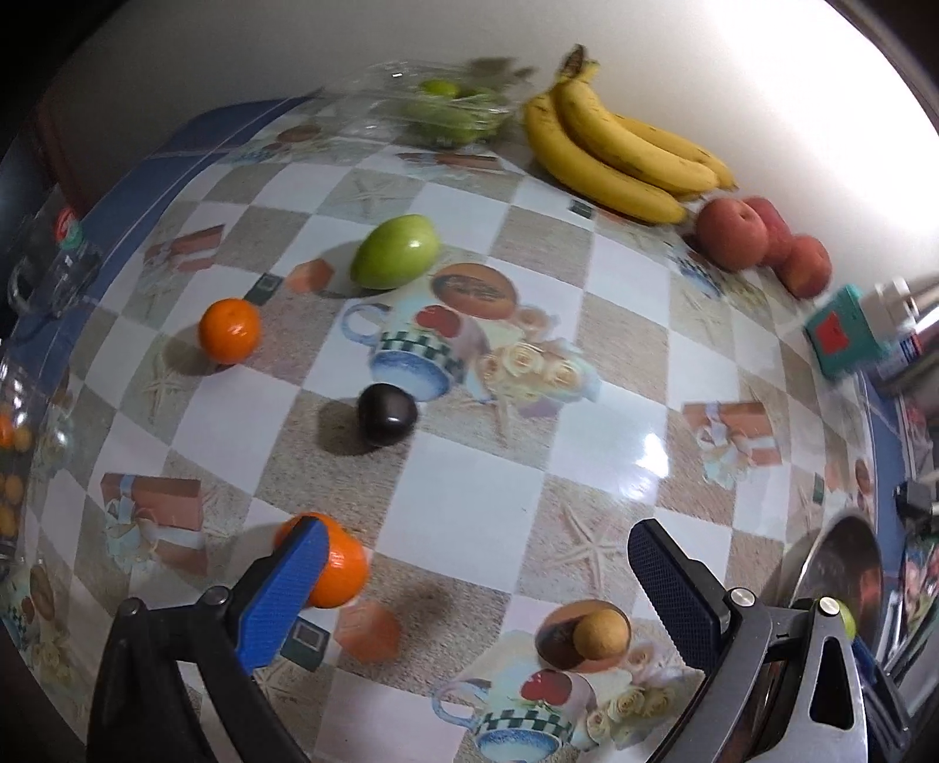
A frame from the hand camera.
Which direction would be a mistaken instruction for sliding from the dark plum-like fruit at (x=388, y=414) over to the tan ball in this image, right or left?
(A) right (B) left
(B) left
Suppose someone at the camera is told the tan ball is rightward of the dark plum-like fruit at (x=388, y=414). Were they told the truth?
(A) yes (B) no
(A) yes
